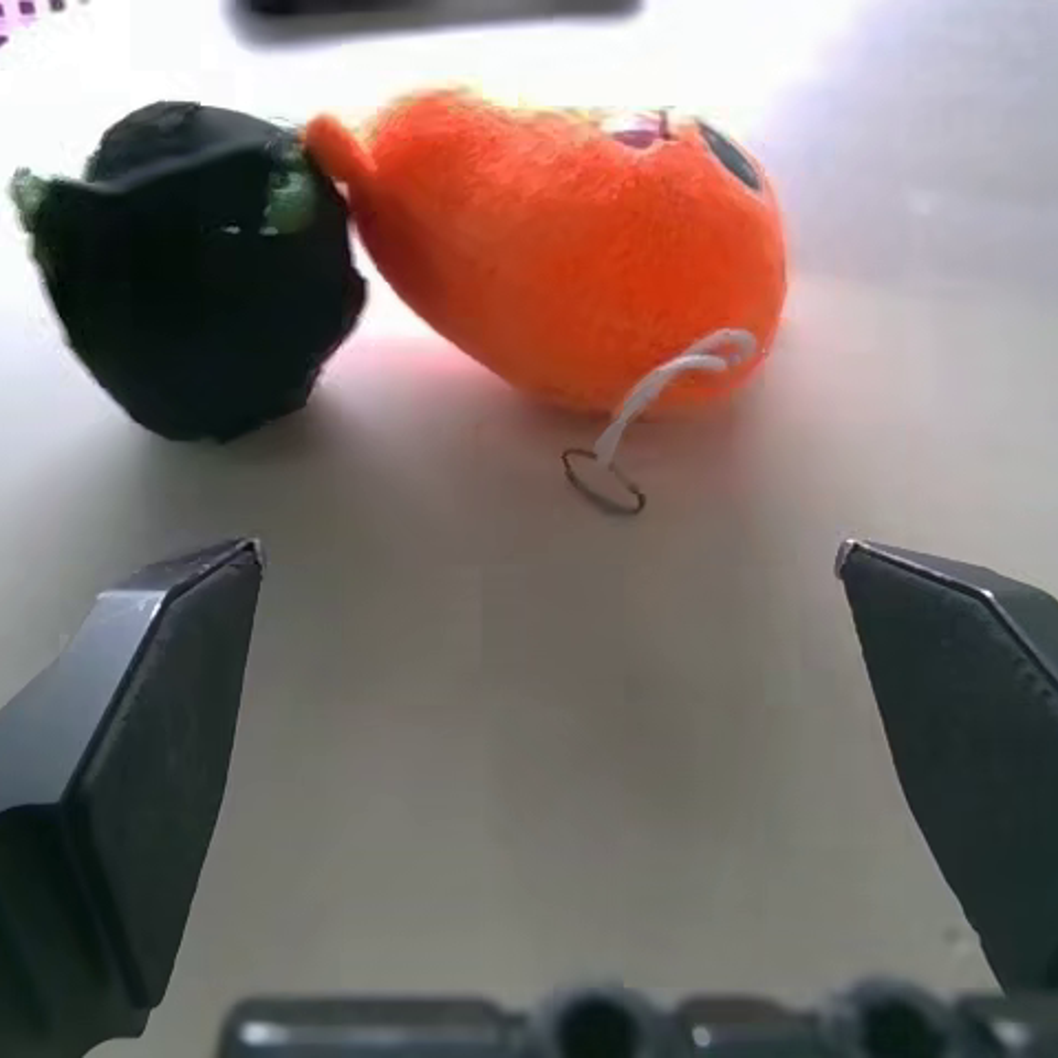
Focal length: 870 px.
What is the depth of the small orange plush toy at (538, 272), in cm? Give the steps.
True span ≈ 5.3 cm
Endpoints: (527, 393), (555, 110)
Span in the image = √((555 - 527)² + (393 - 110)²) = 284 px
Distance from the camera = focal length × true span / span in the image = 870 × 5.3 / 284 = 16.2 cm
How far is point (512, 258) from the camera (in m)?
0.16
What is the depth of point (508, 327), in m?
0.17
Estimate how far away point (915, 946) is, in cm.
9.3
